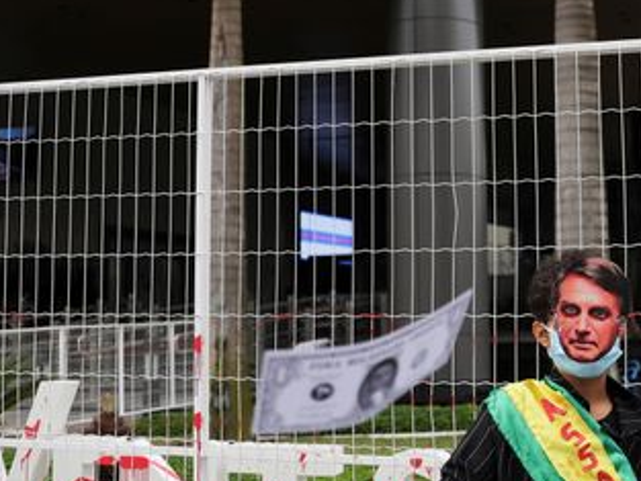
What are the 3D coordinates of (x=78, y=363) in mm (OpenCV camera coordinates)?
(-1548, 799, 7834)

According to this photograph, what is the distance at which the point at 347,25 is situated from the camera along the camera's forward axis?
23.2m

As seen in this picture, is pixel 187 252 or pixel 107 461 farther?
pixel 107 461

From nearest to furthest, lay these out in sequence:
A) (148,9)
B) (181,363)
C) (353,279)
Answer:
(353,279), (181,363), (148,9)

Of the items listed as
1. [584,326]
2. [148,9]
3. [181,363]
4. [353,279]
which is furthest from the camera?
[148,9]

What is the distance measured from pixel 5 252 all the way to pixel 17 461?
171 centimetres

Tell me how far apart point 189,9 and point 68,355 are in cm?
1512

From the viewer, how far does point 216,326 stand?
4627mm

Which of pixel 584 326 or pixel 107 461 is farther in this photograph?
pixel 107 461

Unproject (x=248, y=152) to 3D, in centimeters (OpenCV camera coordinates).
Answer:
(-75, -97, 1263)

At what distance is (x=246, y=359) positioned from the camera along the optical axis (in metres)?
7.29

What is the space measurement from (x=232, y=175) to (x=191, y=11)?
12376 millimetres

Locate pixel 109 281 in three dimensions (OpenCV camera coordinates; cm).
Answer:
(-105, 20, 607)

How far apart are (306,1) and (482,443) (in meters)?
19.5

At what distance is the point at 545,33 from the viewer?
22.9 metres

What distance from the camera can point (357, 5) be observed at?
21.4 metres

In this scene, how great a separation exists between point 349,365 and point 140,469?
238cm

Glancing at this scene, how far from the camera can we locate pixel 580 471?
7.81 ft

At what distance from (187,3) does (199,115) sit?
17.6 metres

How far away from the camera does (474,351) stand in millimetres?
4416

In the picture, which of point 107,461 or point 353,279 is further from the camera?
point 107,461

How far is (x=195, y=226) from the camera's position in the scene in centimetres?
457

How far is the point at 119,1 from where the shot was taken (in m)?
21.7
